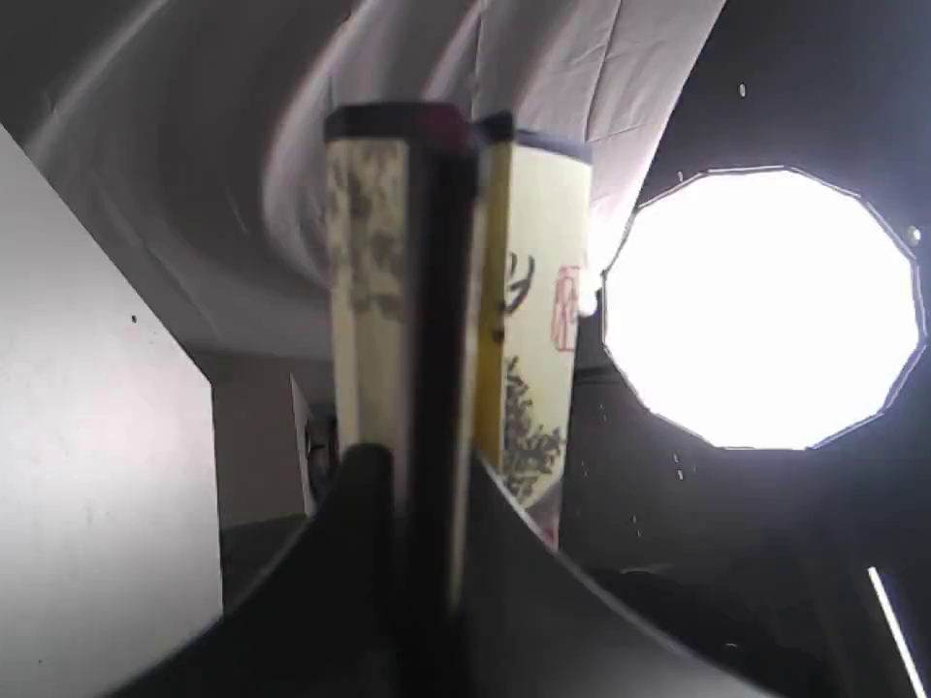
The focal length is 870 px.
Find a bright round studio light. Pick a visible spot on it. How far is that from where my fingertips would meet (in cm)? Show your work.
Where the fingertips would meet: at (406, 509), depth ≈ 12.2 cm
Bright round studio light: at (763, 318), depth ≈ 249.0 cm
Ahead = object depth − fingertip depth = 249.0 − 12.2 = 236.8 cm
Right of the fingertips ≈ 104.8 cm
Down from the fingertips ≈ 2.9 cm
Distance = √(ahead² + right² + down²) = √(236.8² + 104.8² + 2.9²) = 259.0 cm
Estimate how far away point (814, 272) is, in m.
2.499
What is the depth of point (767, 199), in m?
2.585
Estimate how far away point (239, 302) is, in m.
2.038
